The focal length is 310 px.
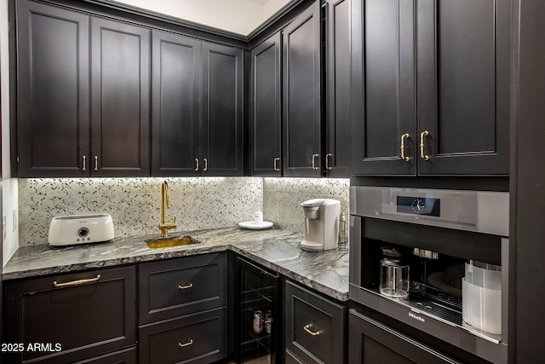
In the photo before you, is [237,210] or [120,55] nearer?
[120,55]

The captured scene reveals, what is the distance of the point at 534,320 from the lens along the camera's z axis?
1.66 ft

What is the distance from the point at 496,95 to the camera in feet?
2.95

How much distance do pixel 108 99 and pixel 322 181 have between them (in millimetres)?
1679

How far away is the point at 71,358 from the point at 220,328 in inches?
37.3

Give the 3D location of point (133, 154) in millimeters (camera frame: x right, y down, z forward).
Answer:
(-1034, -202, 2334)

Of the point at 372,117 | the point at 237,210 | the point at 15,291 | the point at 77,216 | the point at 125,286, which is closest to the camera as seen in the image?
the point at 372,117

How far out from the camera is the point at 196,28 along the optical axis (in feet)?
8.34

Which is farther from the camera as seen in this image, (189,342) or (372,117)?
(189,342)

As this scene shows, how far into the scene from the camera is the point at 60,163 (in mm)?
2092

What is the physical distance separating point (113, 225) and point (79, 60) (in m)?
1.24

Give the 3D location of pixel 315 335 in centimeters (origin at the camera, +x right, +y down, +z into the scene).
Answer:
(21, 75, 154)

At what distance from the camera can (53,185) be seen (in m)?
2.33

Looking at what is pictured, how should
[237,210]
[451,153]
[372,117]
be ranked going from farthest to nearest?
[237,210] > [372,117] > [451,153]

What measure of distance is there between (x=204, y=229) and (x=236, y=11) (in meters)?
2.15

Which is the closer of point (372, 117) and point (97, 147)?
point (372, 117)

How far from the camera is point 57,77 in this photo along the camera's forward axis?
2068mm

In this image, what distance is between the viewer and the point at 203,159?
2623mm

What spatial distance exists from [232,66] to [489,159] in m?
2.27

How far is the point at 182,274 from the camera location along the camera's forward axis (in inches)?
86.4

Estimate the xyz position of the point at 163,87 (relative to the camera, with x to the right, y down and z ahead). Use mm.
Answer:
(-848, -732, 2436)

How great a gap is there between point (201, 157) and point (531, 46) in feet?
7.64

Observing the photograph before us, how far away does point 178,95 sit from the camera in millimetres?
2502
